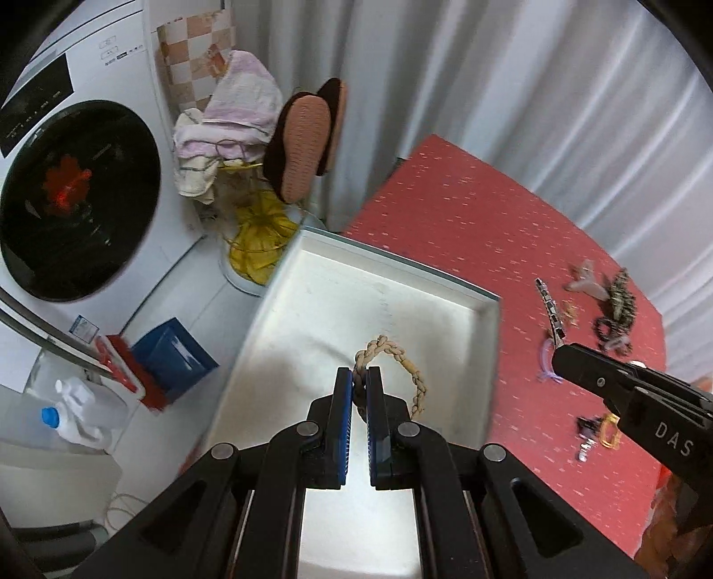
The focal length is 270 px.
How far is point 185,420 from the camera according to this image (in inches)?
25.88

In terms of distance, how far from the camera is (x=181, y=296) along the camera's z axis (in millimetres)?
800

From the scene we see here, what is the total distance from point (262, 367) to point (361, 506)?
0.144 metres

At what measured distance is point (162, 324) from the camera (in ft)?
2.384

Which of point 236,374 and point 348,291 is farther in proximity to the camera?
point 348,291

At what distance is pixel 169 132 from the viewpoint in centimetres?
48.1

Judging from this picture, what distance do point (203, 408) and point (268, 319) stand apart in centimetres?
66.1

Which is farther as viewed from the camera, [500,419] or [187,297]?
[187,297]

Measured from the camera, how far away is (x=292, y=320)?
243 millimetres

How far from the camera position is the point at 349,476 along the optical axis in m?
0.191

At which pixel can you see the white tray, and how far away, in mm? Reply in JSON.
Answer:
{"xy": [488, 339], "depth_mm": 245}

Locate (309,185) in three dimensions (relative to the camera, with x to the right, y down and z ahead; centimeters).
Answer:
(-10.6, -25.2, 53.9)

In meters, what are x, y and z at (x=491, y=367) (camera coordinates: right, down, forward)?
(0.118, 0.057, 0.224)

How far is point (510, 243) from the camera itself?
349mm

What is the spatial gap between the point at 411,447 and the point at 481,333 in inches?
8.69

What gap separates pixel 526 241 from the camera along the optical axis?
36.0 centimetres

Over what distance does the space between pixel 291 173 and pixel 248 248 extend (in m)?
0.451

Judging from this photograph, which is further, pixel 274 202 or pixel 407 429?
pixel 274 202
